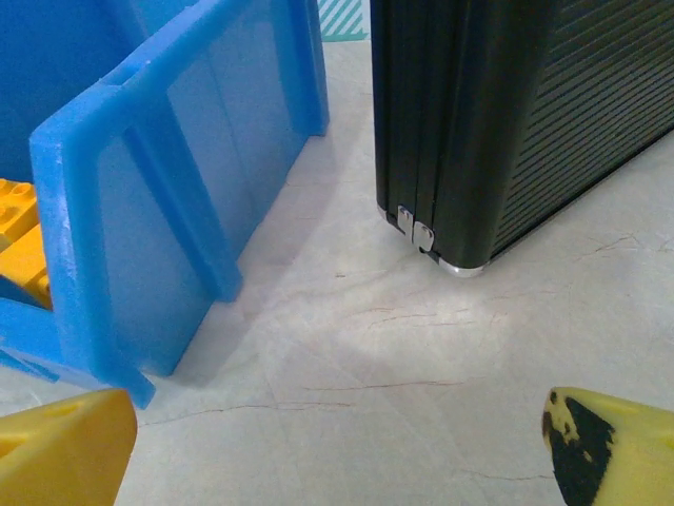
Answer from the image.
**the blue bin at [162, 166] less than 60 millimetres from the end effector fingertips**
No

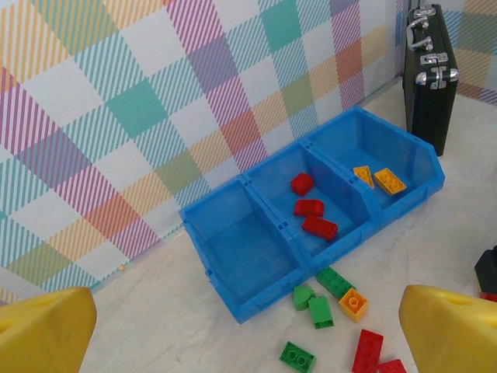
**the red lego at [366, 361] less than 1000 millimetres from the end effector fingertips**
Yes

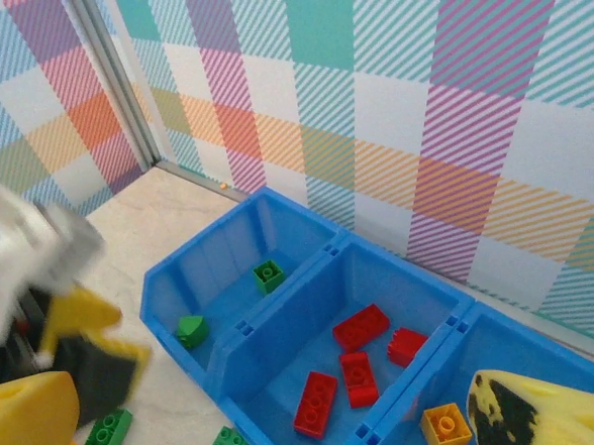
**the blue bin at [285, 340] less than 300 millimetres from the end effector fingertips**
No

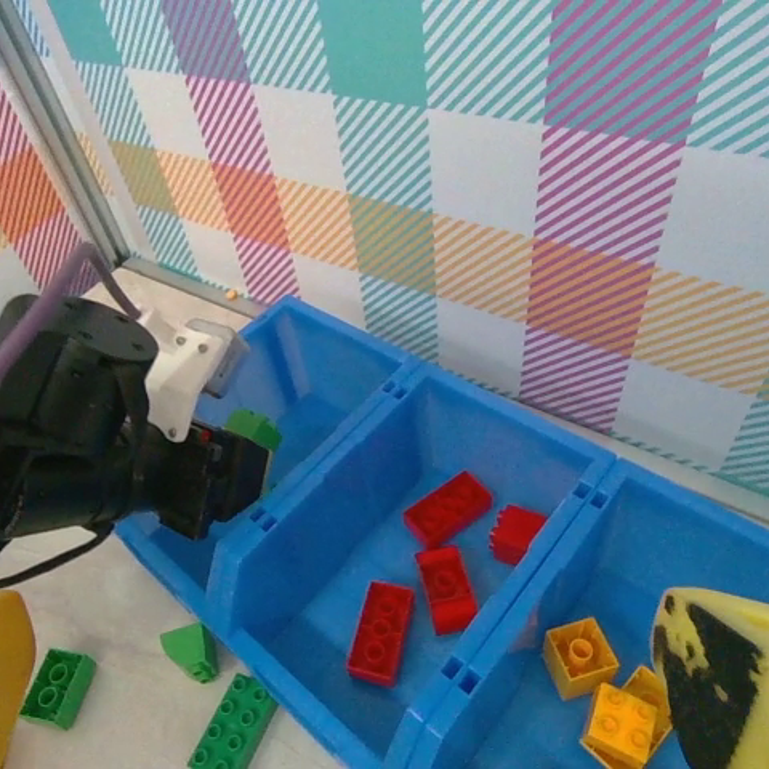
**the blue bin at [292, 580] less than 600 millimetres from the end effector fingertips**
Yes

